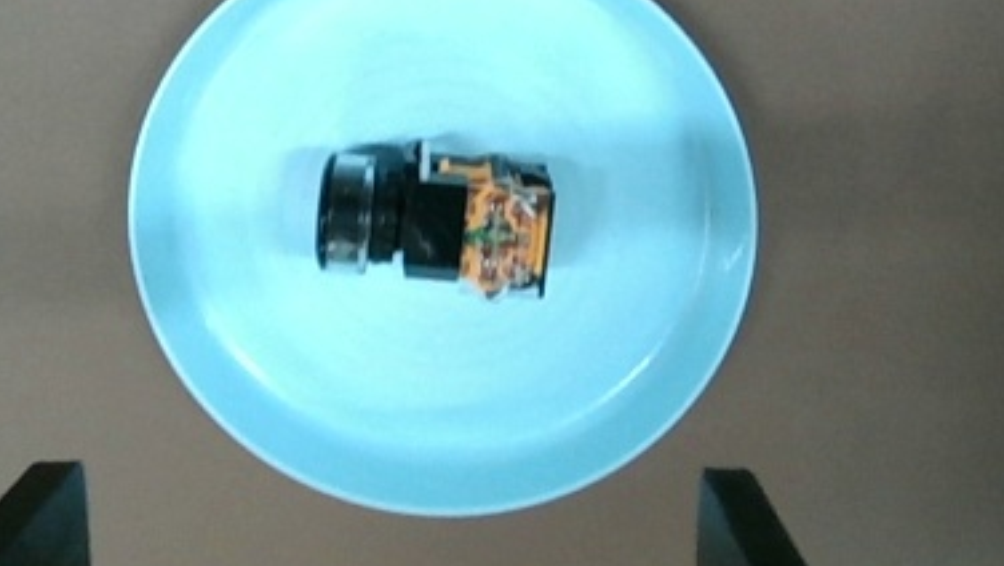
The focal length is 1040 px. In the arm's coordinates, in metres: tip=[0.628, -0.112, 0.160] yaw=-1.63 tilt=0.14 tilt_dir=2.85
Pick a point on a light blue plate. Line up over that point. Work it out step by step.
Light blue plate: at (399, 393)
Spot straight below the gripper: (435, 246)
Offset right in the image ≈ -0.014 m
Offset up in the image ≈ -0.060 m
Image right, in the arm's axes = (cos(yaw), sin(yaw)) = (cos(-1.63), sin(-1.63)) = (-0.059, -0.998)
Image up, in the arm's axes = (-sin(yaw), cos(yaw)) = (0.998, -0.059)
Move = offset right · image right + offset up · image up = -0.014 · (-0.059, -0.998) + (-0.060) · (0.998, -0.059) = (-0.059, 0.018) m
Target = tip + move = (0.628, -0.112) + (-0.059, 0.018) = (0.569, -0.094) m
Distance to move = √((-0.059)² + 0.018²) = 0.062 m
Lined up already (within 0.02 m)? 0.062 ≥ 0.02, so no
